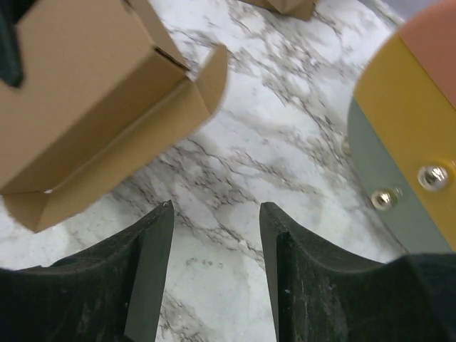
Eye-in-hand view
the cardboard at 107,99 lateral position vs fingertips	left by 7 cm
forward reach from the jaw tips to the cardboard at 107,99	8 cm
